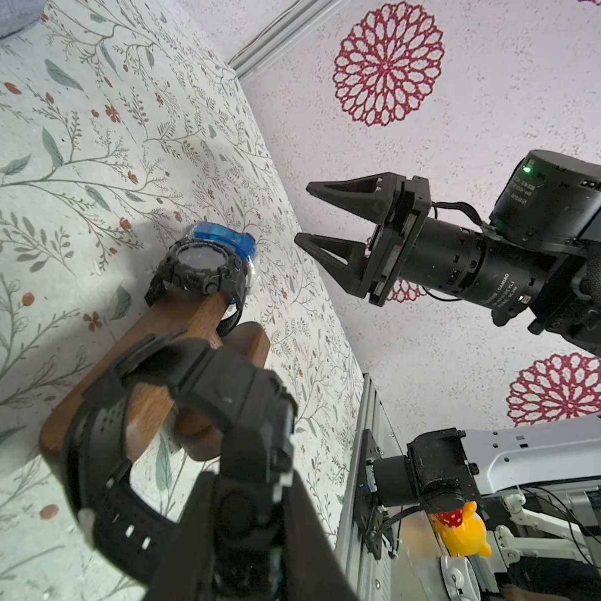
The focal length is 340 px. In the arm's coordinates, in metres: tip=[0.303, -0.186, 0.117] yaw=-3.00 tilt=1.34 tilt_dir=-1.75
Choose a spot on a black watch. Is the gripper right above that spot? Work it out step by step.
Black watch: pixel (200, 266)
Where the gripper would land: (47, 529)
Error right in the picture ≈ 0.021 m
Error up in the picture ≈ 0.139 m
Picture right, in the arm's axes = (cos(yaw), sin(yaw)) = (cos(-3.00), sin(-3.00)) = (-0.990, -0.141)
Picture up, in the arm's axes = (-sin(yaw), cos(yaw)) = (0.141, -0.990)
Move = error right × picture right + error up × picture up = 0.021 × (-0.990, -0.141) + 0.139 × (0.141, -0.990) = (-0.001, -0.141) m
New position = tip + move = (0.303, -0.186) + (-0.001, -0.141) = (0.302, -0.327) m
Distance to move = √((-0.001)² + (-0.141)²) = 0.141 m
Lined up (within 0.02 m)? 0.141 ≥ 0.02, so no
